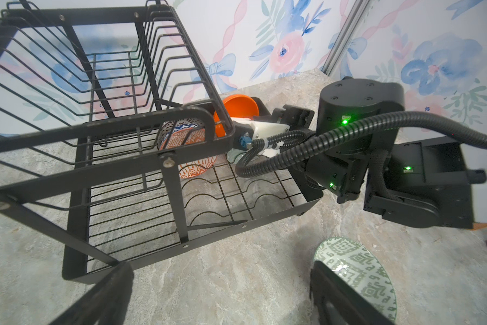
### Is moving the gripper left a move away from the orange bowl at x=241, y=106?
yes

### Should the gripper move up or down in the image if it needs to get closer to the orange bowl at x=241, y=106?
up

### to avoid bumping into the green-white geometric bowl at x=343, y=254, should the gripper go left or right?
left

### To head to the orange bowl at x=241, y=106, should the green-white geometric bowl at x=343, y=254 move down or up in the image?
up

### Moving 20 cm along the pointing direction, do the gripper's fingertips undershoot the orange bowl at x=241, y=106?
yes

